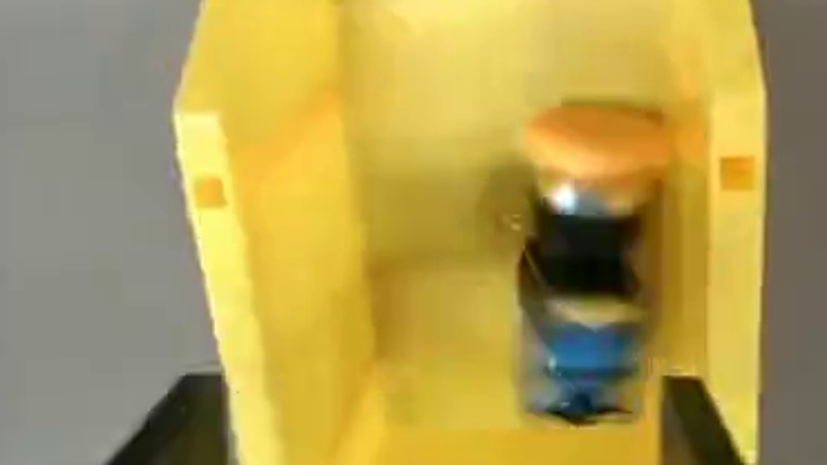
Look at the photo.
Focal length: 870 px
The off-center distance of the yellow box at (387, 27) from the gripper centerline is 2.2 centimetres to the left.
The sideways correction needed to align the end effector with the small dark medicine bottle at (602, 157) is 3.4 centimetres to the right.
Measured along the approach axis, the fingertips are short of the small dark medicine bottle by 6.5 centimetres.
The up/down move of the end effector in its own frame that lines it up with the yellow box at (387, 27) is 6.5 centimetres up.
